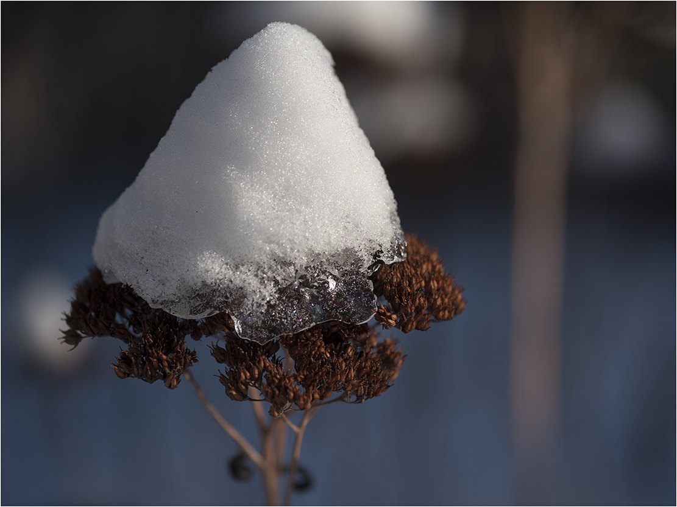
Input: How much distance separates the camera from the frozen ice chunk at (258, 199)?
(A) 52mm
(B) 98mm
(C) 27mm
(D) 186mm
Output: B
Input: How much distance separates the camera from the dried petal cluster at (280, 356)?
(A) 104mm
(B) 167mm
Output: A
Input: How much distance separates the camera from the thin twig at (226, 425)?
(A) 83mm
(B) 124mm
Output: B
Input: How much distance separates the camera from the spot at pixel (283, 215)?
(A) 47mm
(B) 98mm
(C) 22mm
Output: B
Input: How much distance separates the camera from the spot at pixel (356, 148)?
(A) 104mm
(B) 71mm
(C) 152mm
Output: A
